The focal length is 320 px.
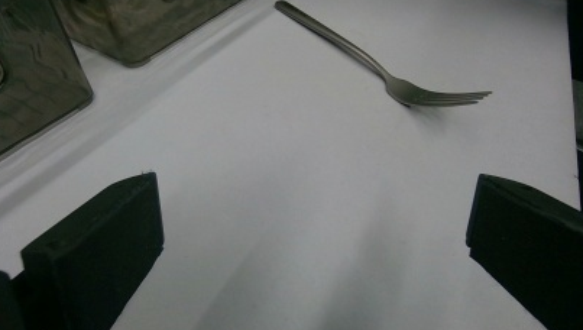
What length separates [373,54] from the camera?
0.244 metres

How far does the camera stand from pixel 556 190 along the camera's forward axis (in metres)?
0.176

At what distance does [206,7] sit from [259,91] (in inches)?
3.55

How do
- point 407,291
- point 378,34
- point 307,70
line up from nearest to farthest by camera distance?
point 407,291, point 307,70, point 378,34

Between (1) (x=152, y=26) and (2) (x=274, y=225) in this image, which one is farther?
(1) (x=152, y=26)

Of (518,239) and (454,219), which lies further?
(454,219)

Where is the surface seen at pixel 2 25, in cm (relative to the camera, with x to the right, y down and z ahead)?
(-12.3, -5.9, 13.1)

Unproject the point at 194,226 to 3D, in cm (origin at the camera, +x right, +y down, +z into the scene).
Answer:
(-4.5, 2.8, 14.4)

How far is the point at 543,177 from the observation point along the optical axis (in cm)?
18.1

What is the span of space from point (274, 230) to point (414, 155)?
3.73 inches

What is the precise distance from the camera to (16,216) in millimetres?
139

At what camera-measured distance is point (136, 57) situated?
0.203m

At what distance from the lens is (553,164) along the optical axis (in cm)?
18.8

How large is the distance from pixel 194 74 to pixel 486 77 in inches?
8.50

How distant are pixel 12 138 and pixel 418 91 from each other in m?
0.236

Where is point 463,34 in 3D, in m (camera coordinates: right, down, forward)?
(0.152, -0.115, 0.277)

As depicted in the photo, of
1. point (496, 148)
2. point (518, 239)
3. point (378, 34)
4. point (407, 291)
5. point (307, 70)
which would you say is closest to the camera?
point (518, 239)

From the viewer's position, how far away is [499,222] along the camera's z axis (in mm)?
75

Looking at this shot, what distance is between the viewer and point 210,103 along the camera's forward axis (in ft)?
0.639

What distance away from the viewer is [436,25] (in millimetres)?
282

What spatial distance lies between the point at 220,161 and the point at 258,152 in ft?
0.069

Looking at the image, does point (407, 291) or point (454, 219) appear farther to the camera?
point (454, 219)

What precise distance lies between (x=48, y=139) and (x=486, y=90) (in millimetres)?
284
